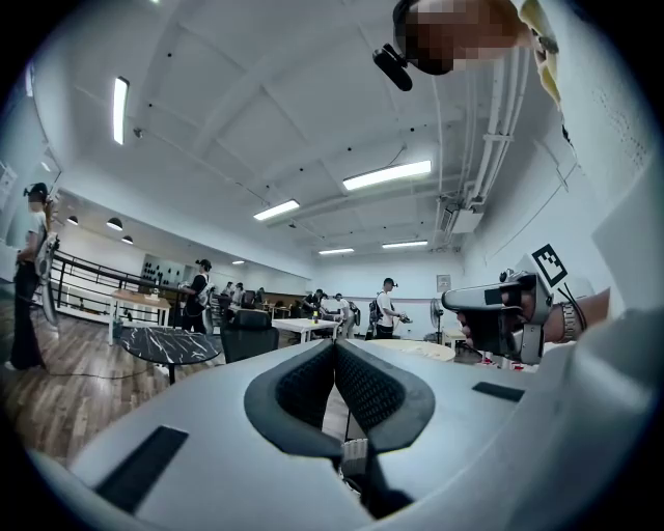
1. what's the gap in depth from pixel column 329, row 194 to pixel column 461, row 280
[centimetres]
approx. 93 cm
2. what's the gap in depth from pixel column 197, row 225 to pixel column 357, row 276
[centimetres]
approx. 358 cm
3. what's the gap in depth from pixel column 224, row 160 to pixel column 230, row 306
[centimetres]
approx. 168 cm
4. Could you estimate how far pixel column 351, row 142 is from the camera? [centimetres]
approx. 260 cm
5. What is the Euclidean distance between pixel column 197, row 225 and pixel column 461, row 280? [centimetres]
approx. 880 cm
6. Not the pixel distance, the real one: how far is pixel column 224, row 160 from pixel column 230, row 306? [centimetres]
approx. 433 cm
